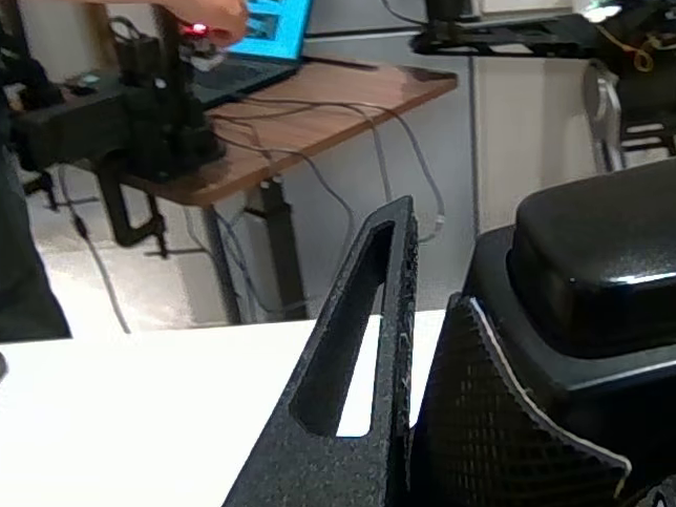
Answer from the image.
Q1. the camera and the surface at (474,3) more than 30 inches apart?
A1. Yes

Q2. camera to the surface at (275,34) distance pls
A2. 47.7 inches

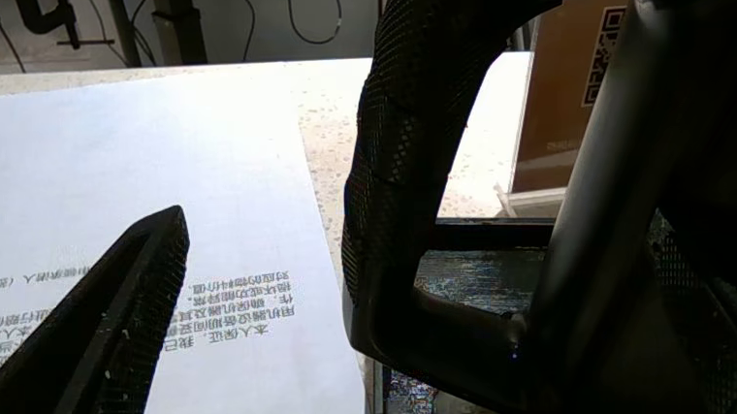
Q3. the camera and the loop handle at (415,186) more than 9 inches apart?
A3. No

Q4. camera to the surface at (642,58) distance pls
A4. 4.9 inches

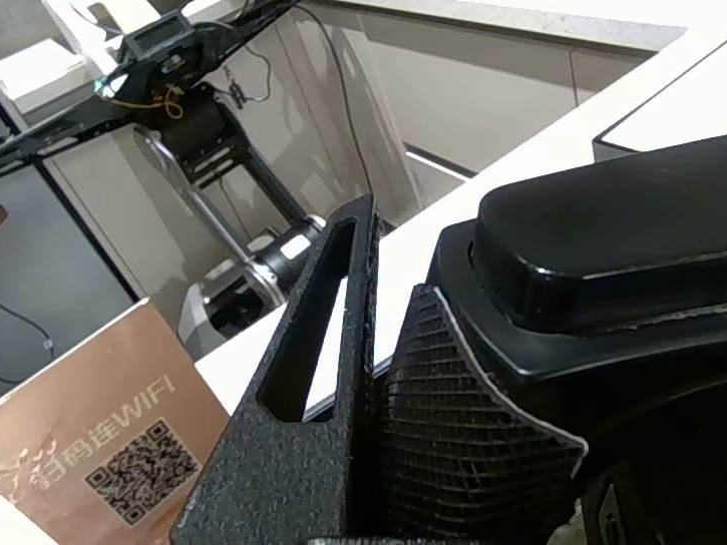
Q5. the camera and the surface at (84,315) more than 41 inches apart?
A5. Yes

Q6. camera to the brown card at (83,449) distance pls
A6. 12.9 inches

